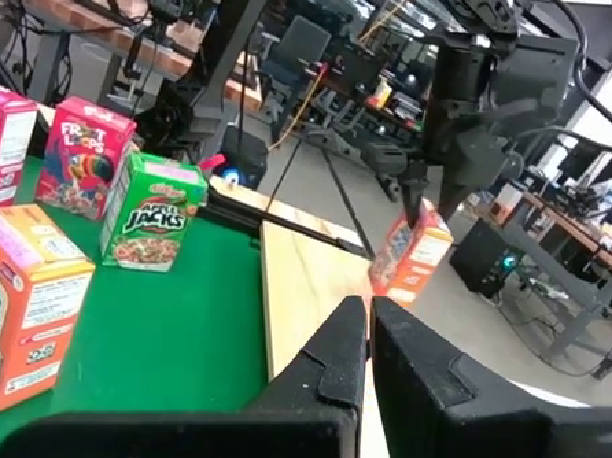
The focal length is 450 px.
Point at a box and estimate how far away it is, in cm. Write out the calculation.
Pixel: (408, 258)
Edge pixels: (386, 238), (435, 269)
Span in the image = sqrt((435 - 386)^2 + (269 - 238)^2) = 58 px
Real span: about 7.3 cm
Distance = focal length * real span / span in the image = 450 * 7.3 / 58 = 56.6 cm
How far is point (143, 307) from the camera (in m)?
0.449
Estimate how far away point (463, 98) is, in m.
0.447
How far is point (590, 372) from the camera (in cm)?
312.2
